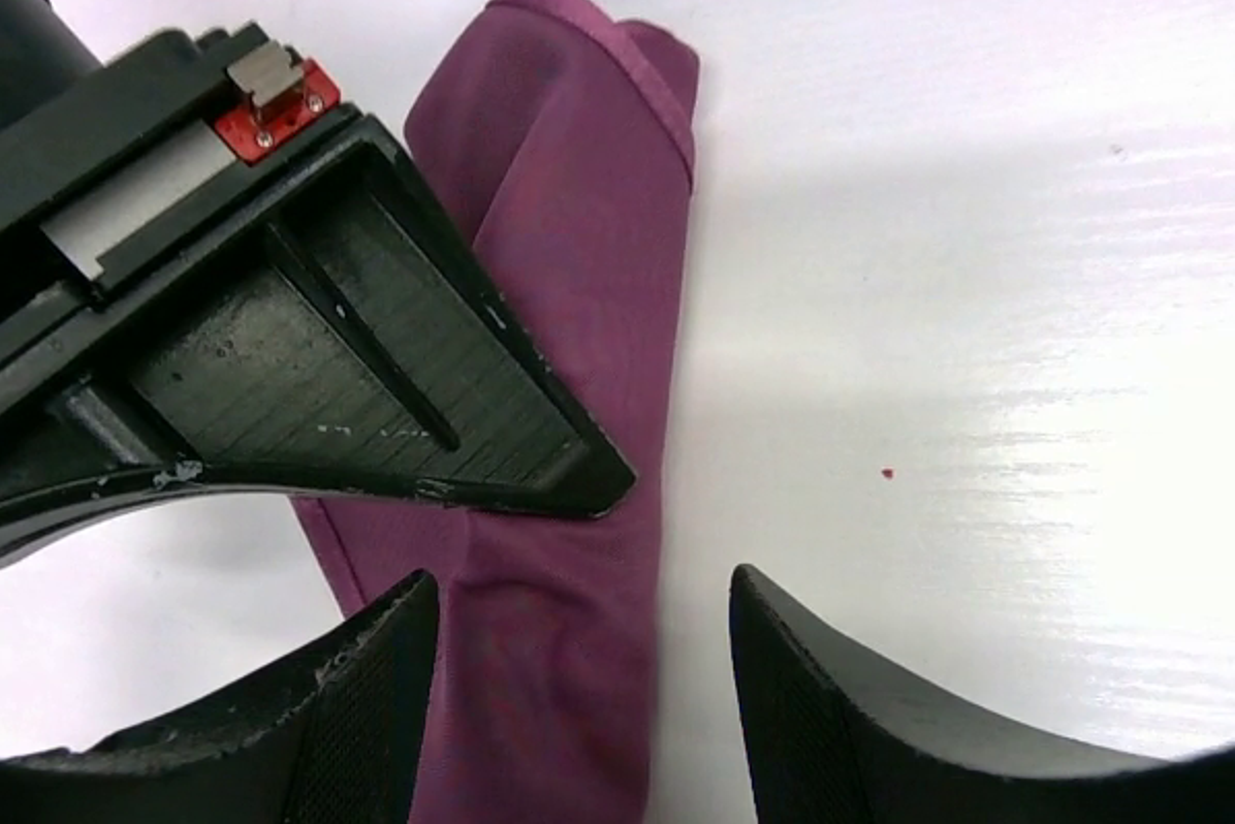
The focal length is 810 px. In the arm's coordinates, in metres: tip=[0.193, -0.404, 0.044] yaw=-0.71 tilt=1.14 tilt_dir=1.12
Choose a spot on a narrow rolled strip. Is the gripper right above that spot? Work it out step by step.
Narrow rolled strip: at (571, 255)
Spot straight below the gripper: (633, 592)
Offset right in the picture ≈ -0.006 m
Offset up in the picture ≈ 0.070 m
Picture right, in the arm's axes = (cos(yaw), sin(yaw)) = (cos(-0.71), sin(-0.71)) = (0.758, -0.652)
Picture up, in the arm's axes = (-sin(yaw), cos(yaw)) = (0.652, 0.758)
Move = offset right × picture right + offset up × picture up = -0.006 × (0.758, -0.652) + 0.070 × (0.652, 0.758) = (0.041, 0.057) m
Goal = tip + move = (0.193, -0.404) + (0.041, 0.057) = (0.234, -0.347) m
Distance to move = √(0.041² + 0.057²) = 0.070 m
Lined up (within 0.02 m)? 0.070 ≥ 0.02, so no
